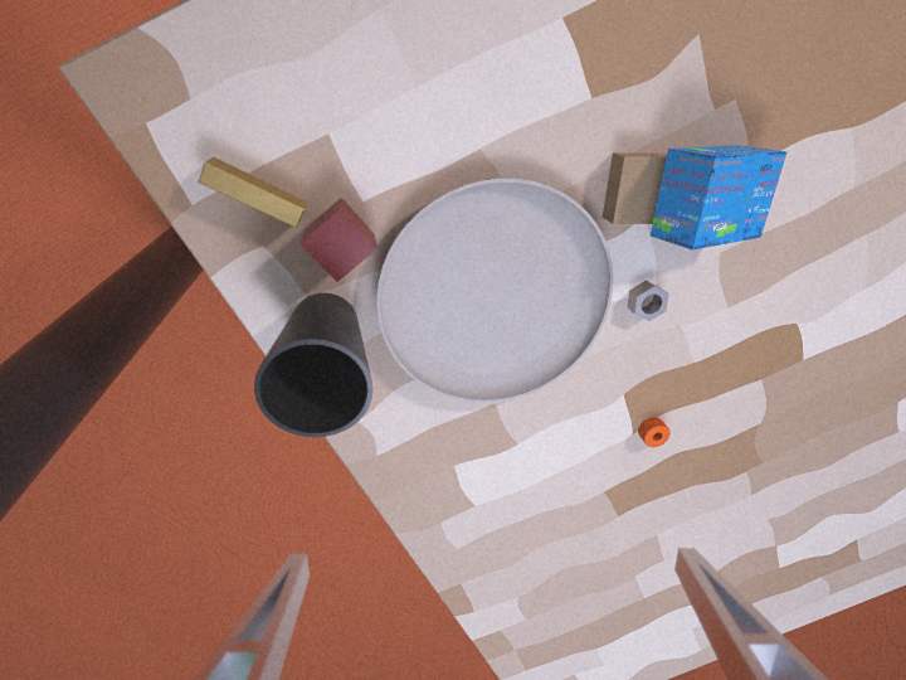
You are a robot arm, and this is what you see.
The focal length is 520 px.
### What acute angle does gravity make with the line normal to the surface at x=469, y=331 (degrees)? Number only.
0

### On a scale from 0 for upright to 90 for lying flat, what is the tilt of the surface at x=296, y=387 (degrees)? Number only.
6

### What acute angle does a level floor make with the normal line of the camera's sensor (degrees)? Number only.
61

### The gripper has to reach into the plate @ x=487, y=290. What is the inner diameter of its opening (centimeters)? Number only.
16.9

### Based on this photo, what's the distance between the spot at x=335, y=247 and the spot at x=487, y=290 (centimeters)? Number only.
11.8

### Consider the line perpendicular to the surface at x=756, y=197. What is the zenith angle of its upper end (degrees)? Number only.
21

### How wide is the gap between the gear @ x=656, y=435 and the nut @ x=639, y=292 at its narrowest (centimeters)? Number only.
10.7

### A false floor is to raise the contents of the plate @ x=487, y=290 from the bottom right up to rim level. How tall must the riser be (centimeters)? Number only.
1.3

